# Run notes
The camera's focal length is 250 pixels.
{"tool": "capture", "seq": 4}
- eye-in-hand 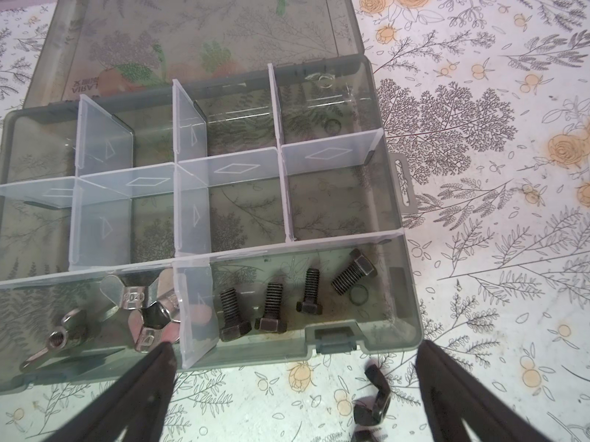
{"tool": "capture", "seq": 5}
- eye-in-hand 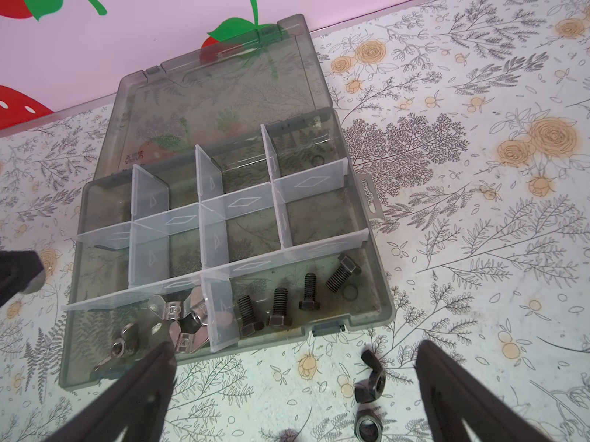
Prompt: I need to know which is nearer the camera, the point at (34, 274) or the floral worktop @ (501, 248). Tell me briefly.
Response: The point at (34, 274) is closer to the camera.

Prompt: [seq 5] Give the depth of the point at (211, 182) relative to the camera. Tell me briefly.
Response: Around 27.1 centimeters.

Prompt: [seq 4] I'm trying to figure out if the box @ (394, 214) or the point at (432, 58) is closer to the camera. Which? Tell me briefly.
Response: That's the box @ (394, 214).

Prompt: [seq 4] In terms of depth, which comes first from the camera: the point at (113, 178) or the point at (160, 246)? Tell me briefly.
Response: The point at (113, 178).

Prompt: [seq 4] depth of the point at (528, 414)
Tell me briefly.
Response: Approximately 18.1 centimeters.

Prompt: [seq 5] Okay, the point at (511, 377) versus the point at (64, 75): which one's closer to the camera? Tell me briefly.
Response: The closer one is the point at (511, 377).

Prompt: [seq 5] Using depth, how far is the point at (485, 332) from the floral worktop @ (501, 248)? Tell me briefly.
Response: ~7.3 centimeters

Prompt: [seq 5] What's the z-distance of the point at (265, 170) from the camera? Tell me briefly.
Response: Roughly 30.3 centimeters from the viewpoint.

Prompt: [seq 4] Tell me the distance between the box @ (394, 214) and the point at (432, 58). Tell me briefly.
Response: Straight line: 17.3 centimeters.

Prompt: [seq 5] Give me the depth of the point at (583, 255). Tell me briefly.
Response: Around 21.6 centimeters.

